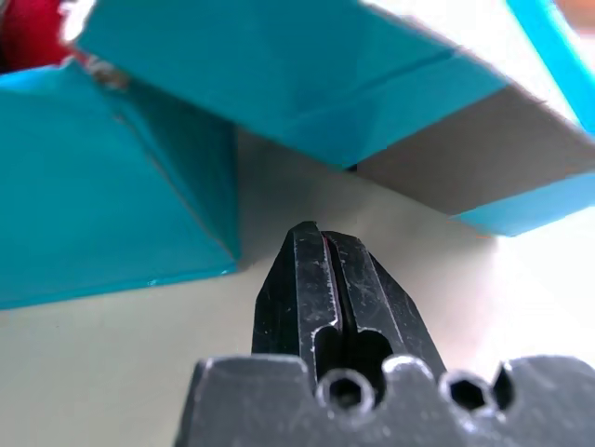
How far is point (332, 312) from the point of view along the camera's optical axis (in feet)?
0.203

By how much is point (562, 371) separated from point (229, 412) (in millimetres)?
44

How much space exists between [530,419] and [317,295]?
34 millimetres

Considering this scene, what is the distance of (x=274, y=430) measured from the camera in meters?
0.042

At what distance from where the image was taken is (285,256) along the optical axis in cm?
7.6

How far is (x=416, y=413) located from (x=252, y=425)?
0.020m

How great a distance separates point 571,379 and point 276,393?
3.8cm

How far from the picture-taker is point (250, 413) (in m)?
0.043

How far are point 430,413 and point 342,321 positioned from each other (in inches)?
0.84

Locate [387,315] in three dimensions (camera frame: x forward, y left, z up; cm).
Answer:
(6.4, -1.6, -1.6)

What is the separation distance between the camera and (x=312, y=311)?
61mm

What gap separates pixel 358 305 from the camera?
6.4cm

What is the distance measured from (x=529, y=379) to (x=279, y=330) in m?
0.036

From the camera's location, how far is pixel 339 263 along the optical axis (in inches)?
2.91

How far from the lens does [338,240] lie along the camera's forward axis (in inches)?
3.15

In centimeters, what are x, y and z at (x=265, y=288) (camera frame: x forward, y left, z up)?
(7.3, 0.5, -1.3)

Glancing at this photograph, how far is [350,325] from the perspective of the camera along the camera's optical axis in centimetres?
6.2

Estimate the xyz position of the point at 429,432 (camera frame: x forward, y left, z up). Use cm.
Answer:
(4.3, -1.6, -2.5)
